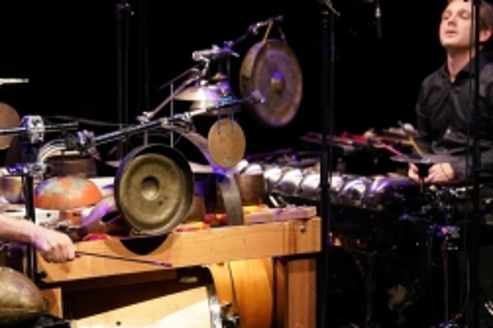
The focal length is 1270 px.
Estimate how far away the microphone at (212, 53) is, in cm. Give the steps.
Edges: (192, 59), (235, 51)
Actual size across the line of sight ≈ 21.5 cm
Apparent size = sqrt((235 - 192)^2 + (59 - 51)^2) = 44 px
Depth = focal length * actual size / apparent size = 1270 * 21.5 / 44 = 620.6 cm
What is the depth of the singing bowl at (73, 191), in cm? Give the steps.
Edges: (35, 195), (102, 196)
Actual size across the line of sight ≈ 28.8 cm
Apparent size = sqrt((102 - 35)^2 + (196 - 195)^2) = 67 px
Depth = focal length * actual size / apparent size = 1270 * 28.8 / 67 = 545.9 cm
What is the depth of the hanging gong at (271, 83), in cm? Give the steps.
Edges: (271, 38), (271, 128)
Actual size across the line of sight ≈ 40.8 cm
Apparent size = 128 - 38 = 90 px
Depth = focal length * actual size / apparent size = 1270 * 40.8 / 90 = 575.7 cm
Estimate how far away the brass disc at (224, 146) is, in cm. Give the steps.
Edges: (225, 116), (225, 169)
Actual size across the line of sight ≈ 22.4 cm
Apparent size = 169 - 116 = 53 px
Depth = focal length * actual size / apparent size = 1270 * 22.4 / 53 = 536.8 cm
